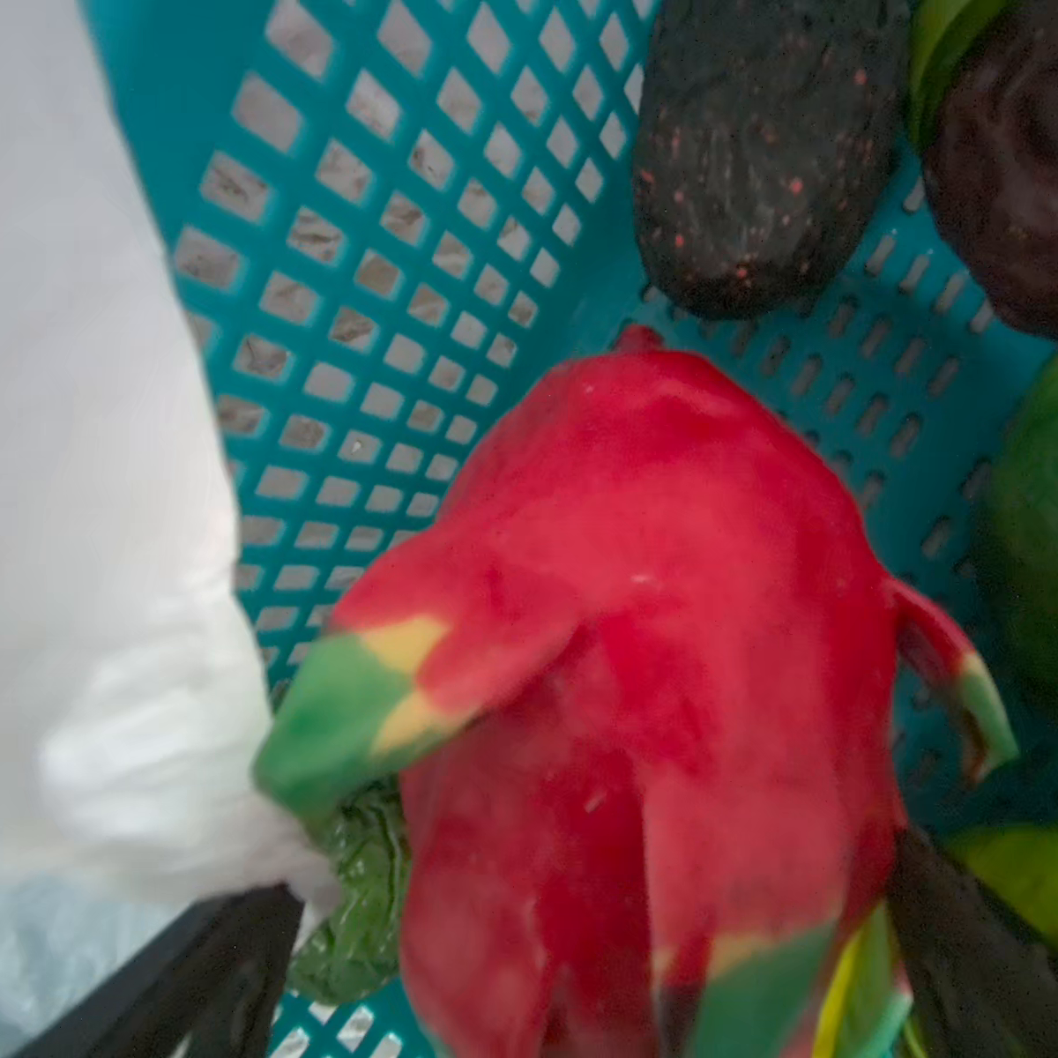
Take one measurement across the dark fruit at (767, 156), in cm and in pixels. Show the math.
True span ≈ 4.6 cm
Endpoints: (634, 147), (893, 165)
Apparent span = √((893 − 634)² + (165 − 147)²) = 260 px
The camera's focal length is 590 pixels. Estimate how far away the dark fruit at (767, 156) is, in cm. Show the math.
Depth = focal length × true span / apparent span = 590 × 4.6 / 260 = 10.4 cm
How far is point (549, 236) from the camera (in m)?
0.138
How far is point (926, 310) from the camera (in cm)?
13.7
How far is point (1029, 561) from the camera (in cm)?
9.8
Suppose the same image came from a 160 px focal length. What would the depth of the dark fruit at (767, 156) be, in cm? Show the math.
Depth = focal length × true span / apparent span = 160 × 4.6 / 260 = 2.8 cm
